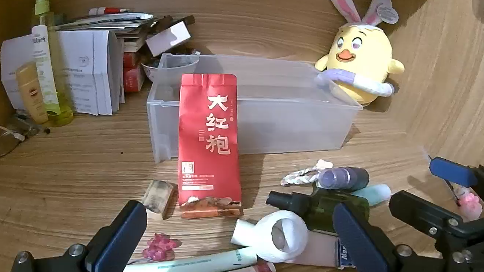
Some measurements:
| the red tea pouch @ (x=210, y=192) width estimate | 5.3 cm. |
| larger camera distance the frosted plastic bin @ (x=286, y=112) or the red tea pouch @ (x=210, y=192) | The frosted plastic bin. |
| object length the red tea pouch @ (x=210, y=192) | 13.3 cm. |
